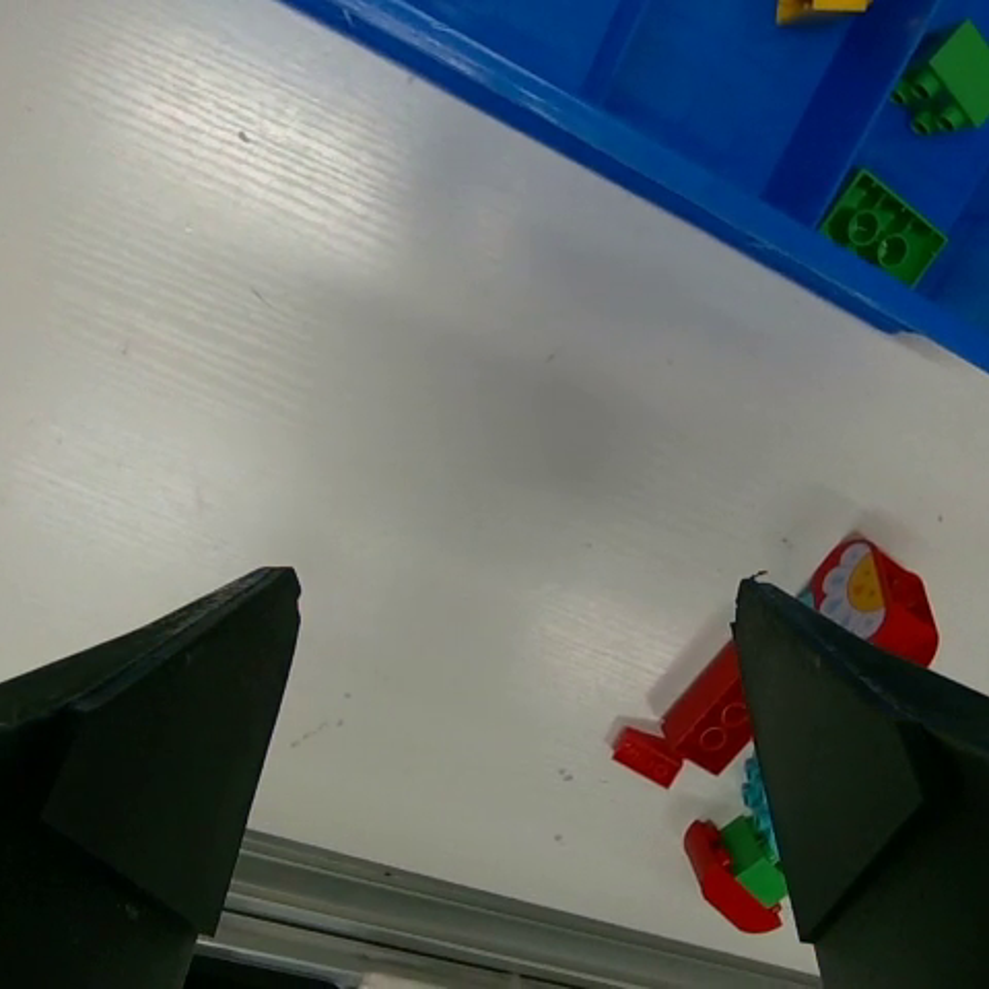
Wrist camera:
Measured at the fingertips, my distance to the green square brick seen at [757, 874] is 33.2 cm.
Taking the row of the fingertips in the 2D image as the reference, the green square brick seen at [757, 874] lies below it.
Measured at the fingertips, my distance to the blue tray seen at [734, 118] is 24.0 cm.
